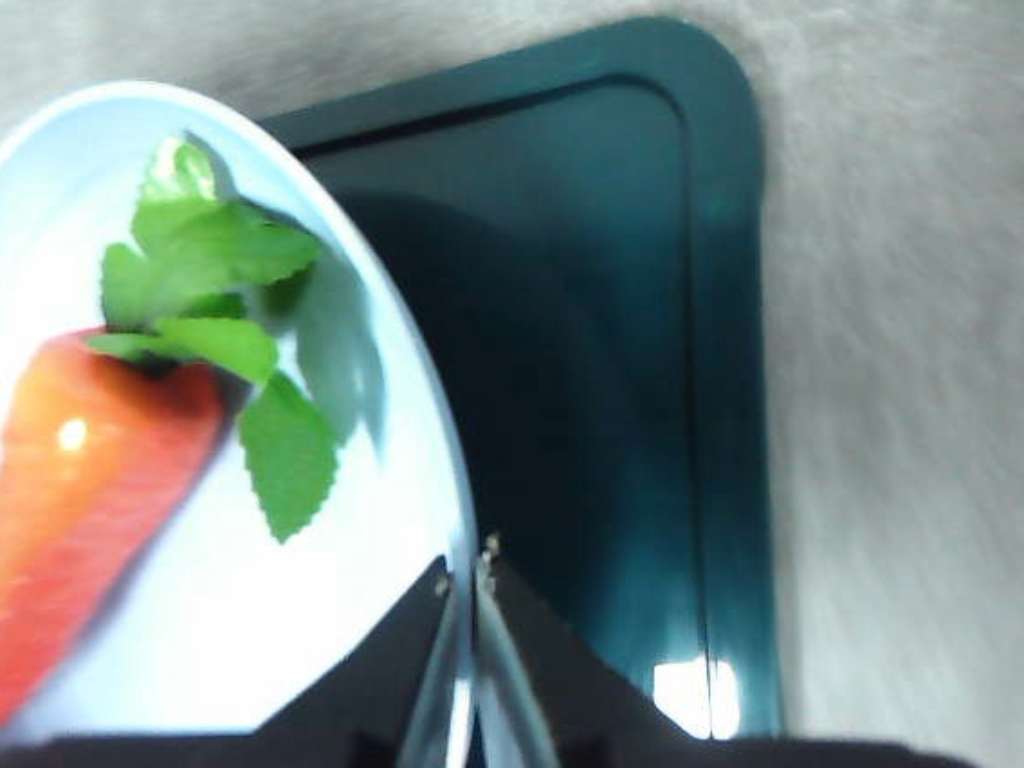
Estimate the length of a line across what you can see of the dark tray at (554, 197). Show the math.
Actual span ≈ 13.1 cm
Edges: (493, 57), (659, 662)
Span in pixels = √((659 − 493)² + (662 − 57)²) = 627 px
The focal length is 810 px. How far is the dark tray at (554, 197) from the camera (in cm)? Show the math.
Distance from the camera = focal length × actual span / span in pixels = 810 × 13.1 / 627 = 16.9 cm
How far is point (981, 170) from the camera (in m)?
0.142
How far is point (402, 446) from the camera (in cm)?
15.3
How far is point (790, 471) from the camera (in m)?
0.156
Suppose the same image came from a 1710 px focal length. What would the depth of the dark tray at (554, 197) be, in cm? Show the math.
Distance from the camera = focal length × actual span / span in pixels = 1710 × 13.1 / 627 = 35.7 cm
